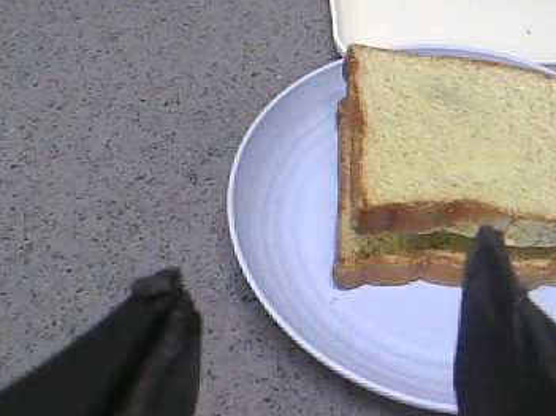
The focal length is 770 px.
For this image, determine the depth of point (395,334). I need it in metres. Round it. 0.36
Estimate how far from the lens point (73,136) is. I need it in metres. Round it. 0.44
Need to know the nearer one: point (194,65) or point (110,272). point (110,272)
